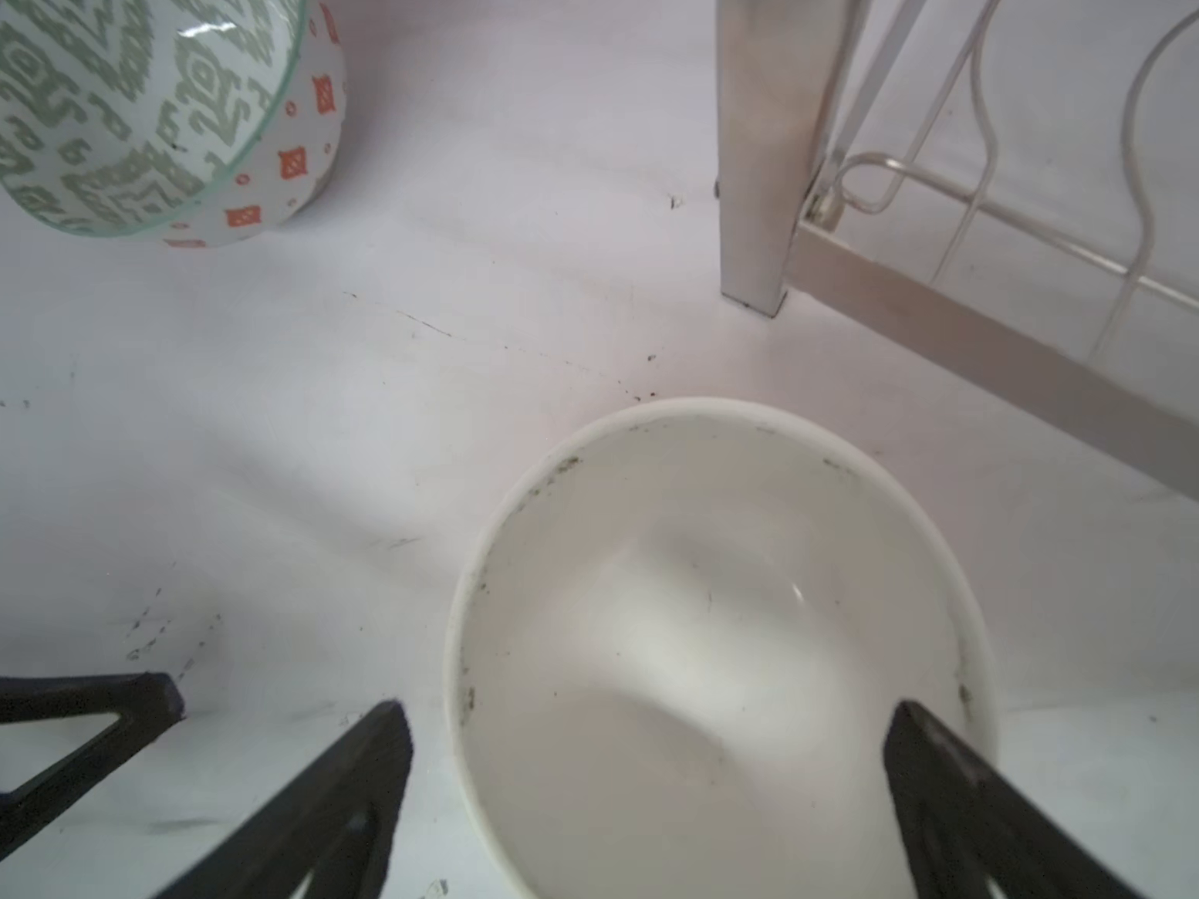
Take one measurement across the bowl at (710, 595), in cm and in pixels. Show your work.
Real size ≈ 11.8 cm
Opposite edges: (446, 660), (987, 660)
Size in the image = 987 - 446 = 541 px
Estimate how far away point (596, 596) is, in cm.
17.2
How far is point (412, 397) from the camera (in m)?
0.190
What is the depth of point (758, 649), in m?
0.163
